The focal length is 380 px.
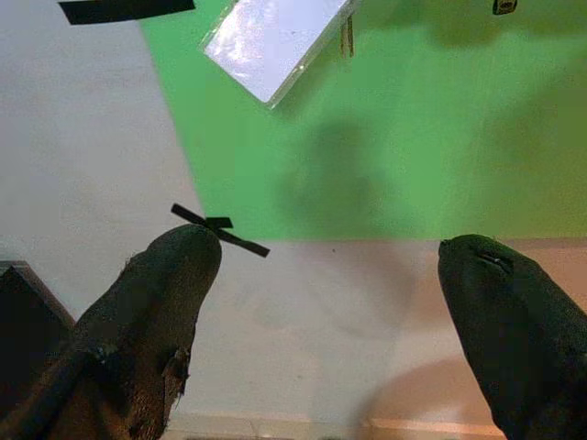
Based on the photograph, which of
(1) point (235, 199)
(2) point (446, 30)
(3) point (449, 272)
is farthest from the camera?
(1) point (235, 199)

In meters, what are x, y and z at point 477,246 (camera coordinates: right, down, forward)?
(0.043, 0.006, 0.089)

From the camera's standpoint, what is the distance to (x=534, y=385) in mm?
64

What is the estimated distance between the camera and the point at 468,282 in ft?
0.282

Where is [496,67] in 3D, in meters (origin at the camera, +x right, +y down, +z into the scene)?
(0.156, -0.121, 0.289)

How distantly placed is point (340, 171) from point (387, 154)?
0.156ft

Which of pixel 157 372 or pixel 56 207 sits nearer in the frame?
pixel 157 372

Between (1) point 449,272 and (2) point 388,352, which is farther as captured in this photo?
(2) point 388,352

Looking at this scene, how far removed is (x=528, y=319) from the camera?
0.067 metres

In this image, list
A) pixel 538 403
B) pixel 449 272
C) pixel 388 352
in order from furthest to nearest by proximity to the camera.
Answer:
pixel 388 352
pixel 449 272
pixel 538 403

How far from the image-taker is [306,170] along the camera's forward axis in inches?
14.62

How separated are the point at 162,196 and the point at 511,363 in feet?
1.309

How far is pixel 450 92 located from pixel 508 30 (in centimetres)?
5.6

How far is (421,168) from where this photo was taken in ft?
1.162

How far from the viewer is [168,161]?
0.386 metres

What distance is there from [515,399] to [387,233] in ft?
1.137

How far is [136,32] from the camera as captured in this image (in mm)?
307

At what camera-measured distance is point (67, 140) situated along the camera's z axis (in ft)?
1.257

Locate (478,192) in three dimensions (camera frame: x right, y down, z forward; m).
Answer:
(0.177, -0.029, 0.364)

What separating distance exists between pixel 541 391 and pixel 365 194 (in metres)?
0.325

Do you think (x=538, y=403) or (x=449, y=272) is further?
(x=449, y=272)

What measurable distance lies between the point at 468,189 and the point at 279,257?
222mm

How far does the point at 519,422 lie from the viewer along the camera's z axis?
0.222 ft
